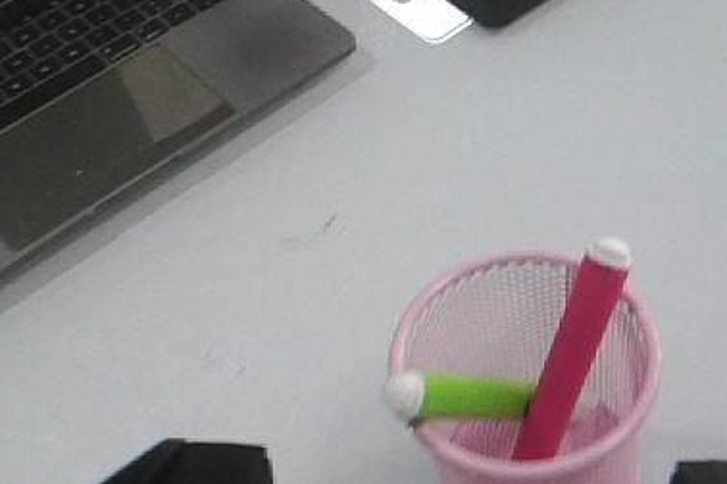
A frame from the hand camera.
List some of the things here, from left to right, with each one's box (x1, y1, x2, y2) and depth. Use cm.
- green marker: [385, 371, 537, 424], 29.1 cm
- red marker: [514, 238, 631, 459], 31.1 cm

